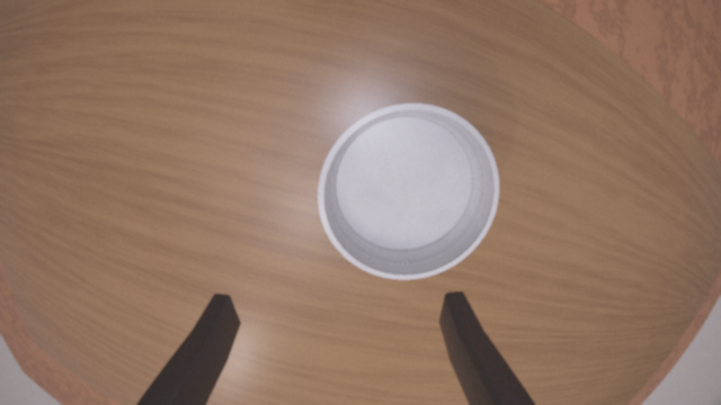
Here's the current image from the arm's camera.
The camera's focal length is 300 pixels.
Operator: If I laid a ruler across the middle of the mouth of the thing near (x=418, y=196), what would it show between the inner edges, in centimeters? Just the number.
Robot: 11
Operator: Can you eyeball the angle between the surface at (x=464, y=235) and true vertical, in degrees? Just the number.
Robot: 12
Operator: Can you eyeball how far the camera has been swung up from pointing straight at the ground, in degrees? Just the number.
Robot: 19
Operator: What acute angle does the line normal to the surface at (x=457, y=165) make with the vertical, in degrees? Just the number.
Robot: 0
